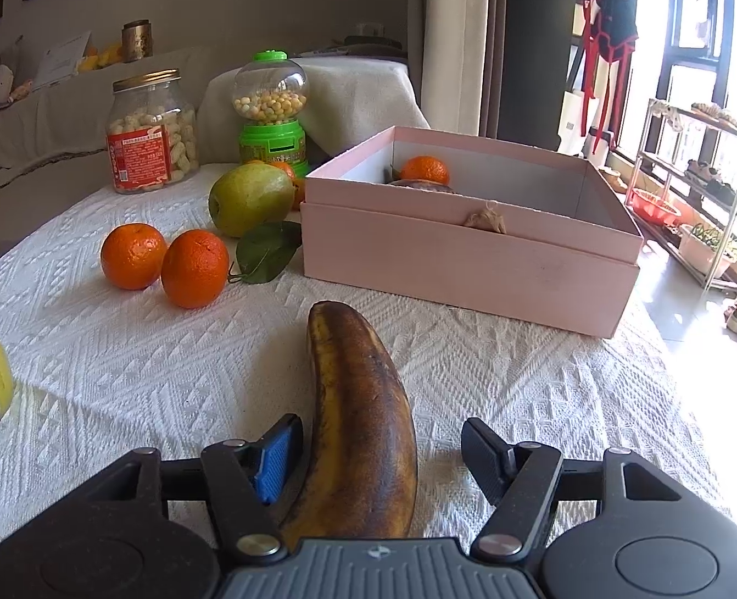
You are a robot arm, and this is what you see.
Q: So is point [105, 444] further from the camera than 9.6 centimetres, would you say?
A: Yep.
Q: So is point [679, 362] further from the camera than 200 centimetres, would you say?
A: Nope.
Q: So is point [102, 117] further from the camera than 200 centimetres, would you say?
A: Nope.
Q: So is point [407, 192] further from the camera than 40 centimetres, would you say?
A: Nope.
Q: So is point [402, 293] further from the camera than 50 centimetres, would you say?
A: Nope.
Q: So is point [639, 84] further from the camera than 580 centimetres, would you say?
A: Nope.
